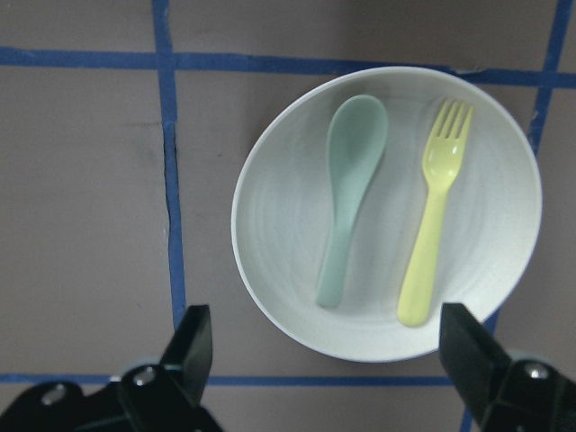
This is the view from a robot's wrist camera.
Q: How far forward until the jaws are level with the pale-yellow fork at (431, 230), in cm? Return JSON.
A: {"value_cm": 13}
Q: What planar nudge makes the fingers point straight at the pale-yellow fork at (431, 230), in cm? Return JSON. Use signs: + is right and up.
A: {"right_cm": 8, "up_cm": 0}
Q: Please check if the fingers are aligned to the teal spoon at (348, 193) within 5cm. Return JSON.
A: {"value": true}
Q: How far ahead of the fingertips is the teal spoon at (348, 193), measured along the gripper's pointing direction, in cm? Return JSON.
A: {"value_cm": 14}
